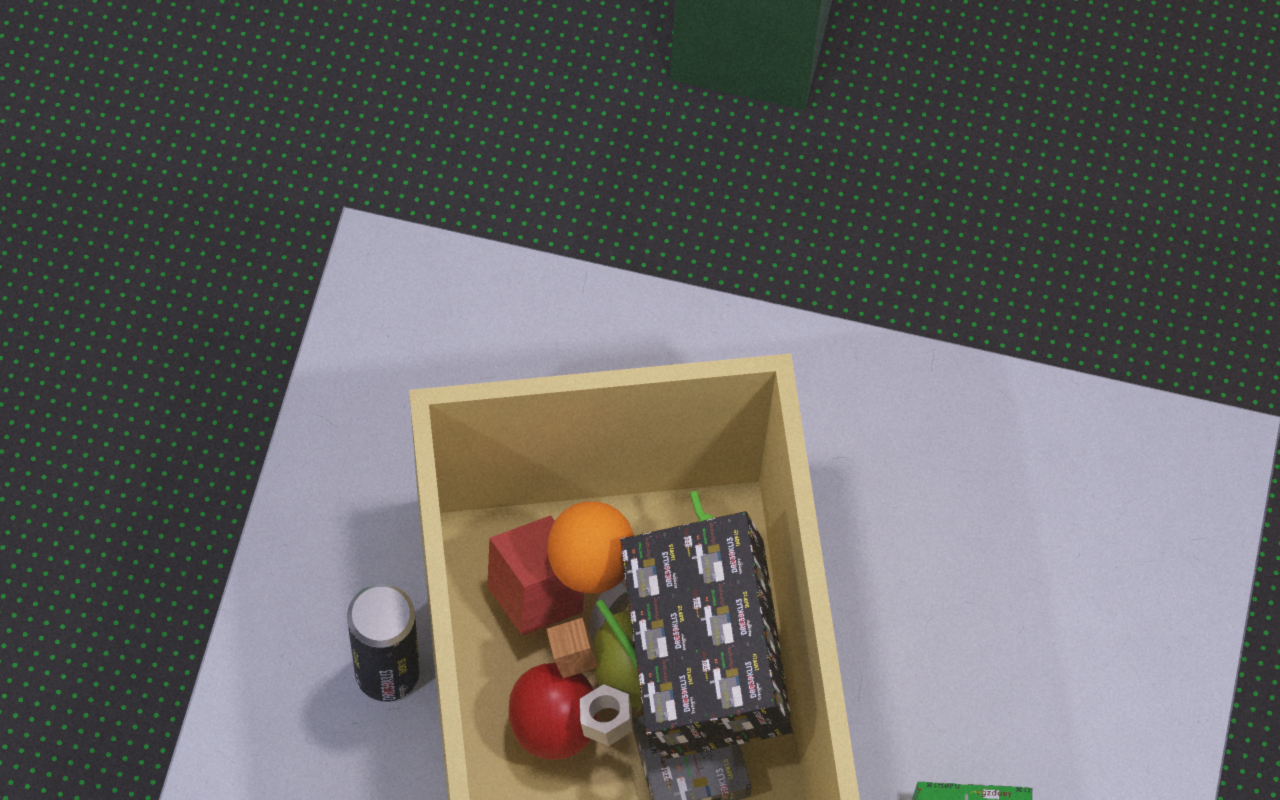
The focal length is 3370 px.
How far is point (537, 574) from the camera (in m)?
2.694
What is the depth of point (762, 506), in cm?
281.9
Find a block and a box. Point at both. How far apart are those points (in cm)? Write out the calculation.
Block: pixel (572, 648), depth ≈ 264.8 cm
Box: pixel (705, 636), depth ≈ 257.3 cm
Gap in the image plane ≈ 10.4 cm
Depth gap = 264.8 - 257.3 = 7.5 cm
Straight-line distance = √(gap in the image plane² + depth gap²) = √(10.4² + 7.5²) = 12.8 cm
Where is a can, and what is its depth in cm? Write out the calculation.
Pixel: (384, 642)
Edges: (351, 646), (416, 638)
Span in the image = √((416 - 351)² + (646 - 638)²) = 65 px
Real span ≈ 5.1 cm
Distance from the camera = focal length × real span / span in the image = 3370 × 5.1 / 65 = 264.4 cm
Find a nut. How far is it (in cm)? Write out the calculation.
Pixel: (599, 703)
Edges: (604, 685), (607, 744)
Span in the image = √((607 - 604)² + (744 - 685)²) = 59 px
Real span ≈ 4.8 cm
Distance from the camera = focal length × real span / span in the image = 3370 × 4.8 / 59 = 274.2 cm
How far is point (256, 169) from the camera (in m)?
3.731
